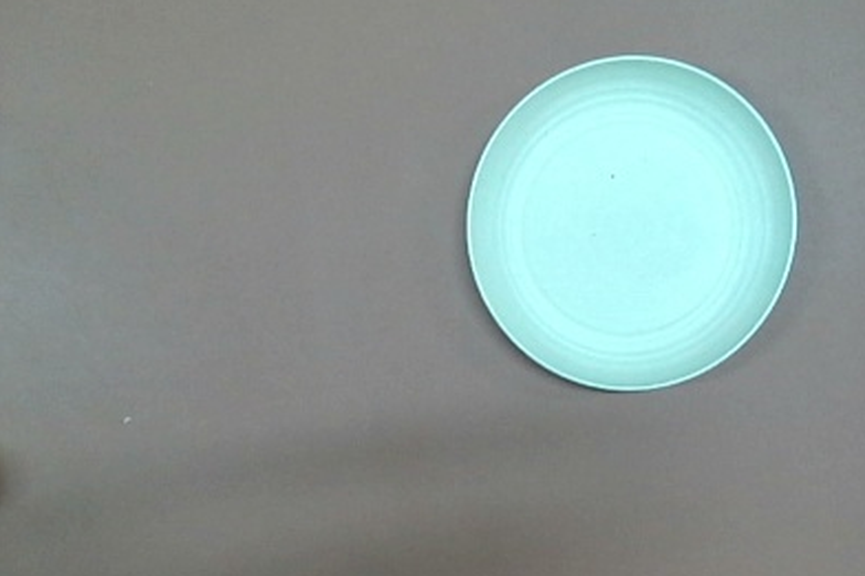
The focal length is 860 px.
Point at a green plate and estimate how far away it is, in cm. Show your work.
Pixel: (634, 224)
Edges: (632, 56), (632, 391)
Apparent span = 391 - 56 = 335 px
Real span ~ 22.6 cm
Distance = focal length * real span / apparent span = 860 * 22.6 / 335 = 58.0 cm
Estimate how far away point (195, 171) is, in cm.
61.1
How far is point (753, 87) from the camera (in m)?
0.587
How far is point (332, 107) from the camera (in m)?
0.601
